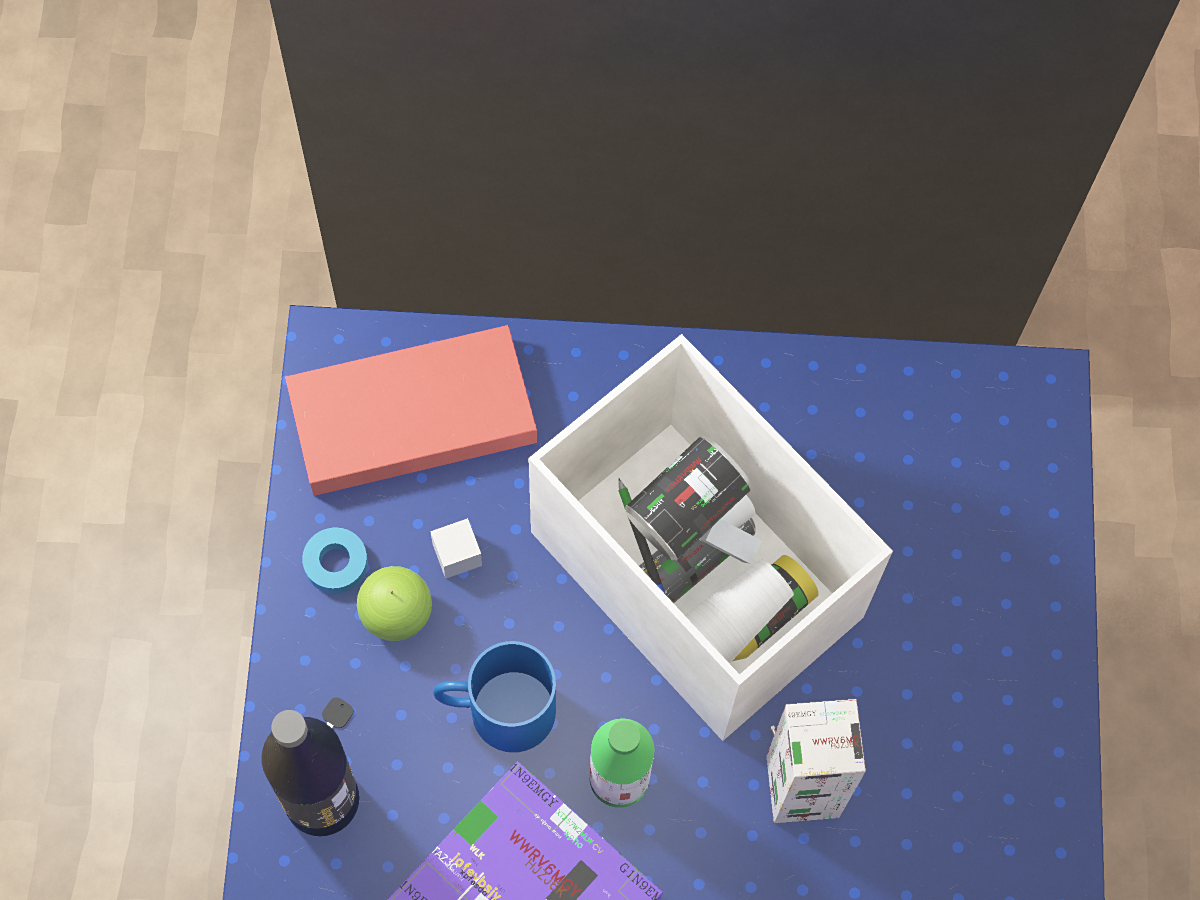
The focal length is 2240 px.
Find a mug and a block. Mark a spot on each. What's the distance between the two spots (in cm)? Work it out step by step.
Mug: pixel (508, 696), depth ~ 230.0 cm
Block: pixel (732, 541), depth ~ 225.4 cm
Gap in the image plane ~ 27.9 cm
Depth gap = 230.0 - 225.4 = 4.6 cm
Straight-line distance = sqrt(gap in the image plane**2 + depth gap**2) = sqrt(27.9**2 + 4.6**2) = 28.3 cm
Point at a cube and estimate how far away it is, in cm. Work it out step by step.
Position in the image: (456, 548)
Opposite edges: (448, 525), (464, 571)
Span in the image = sqrt((464 - 448)**2 + (571 - 525)**2) = 49 px
Actual span ~ 5.1 cm
Depth = focal length * actual span / span in the image = 2240 * 5.1 / 49 = 233.1 cm
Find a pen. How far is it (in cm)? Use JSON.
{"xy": [641, 541], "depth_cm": 229.1}
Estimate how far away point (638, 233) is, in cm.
271.3
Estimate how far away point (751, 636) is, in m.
2.230
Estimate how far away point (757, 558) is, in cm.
235.9
